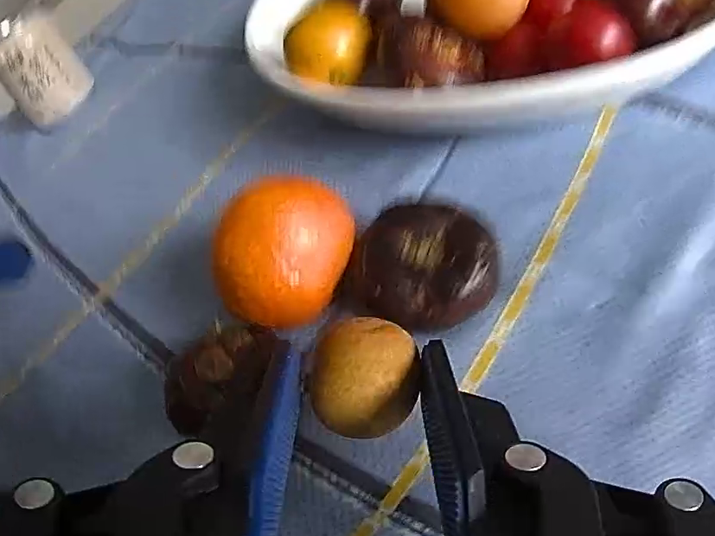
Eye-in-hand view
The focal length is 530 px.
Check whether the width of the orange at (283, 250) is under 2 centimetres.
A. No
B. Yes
A
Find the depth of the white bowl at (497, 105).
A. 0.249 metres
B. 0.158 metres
B
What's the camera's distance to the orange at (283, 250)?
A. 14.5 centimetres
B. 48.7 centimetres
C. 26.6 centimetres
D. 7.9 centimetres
A
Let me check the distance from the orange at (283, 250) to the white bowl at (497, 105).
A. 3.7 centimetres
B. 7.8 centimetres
B
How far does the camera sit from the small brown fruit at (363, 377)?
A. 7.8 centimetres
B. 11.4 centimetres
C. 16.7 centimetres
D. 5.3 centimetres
B
